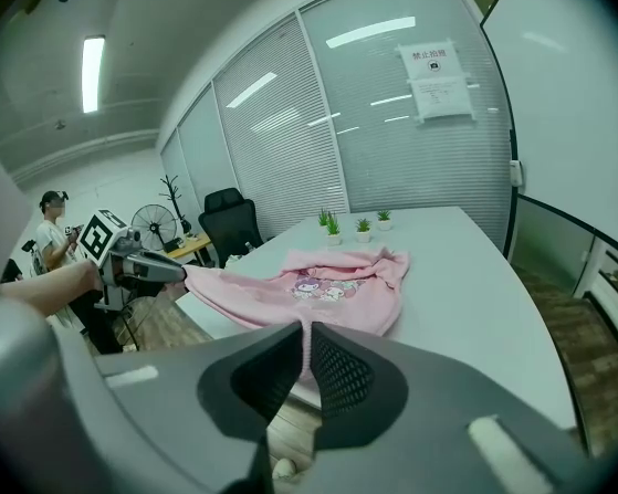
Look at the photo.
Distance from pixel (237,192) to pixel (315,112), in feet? About 3.0 ft.
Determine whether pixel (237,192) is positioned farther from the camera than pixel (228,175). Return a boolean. False
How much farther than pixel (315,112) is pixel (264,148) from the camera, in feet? About 1.0 ft.
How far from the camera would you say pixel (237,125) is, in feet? About 4.2 ft.
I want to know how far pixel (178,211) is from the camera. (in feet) About 7.5 ft.
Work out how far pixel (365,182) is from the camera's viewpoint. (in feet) About 3.3 ft.
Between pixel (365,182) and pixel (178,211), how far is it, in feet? About 9.2 ft.
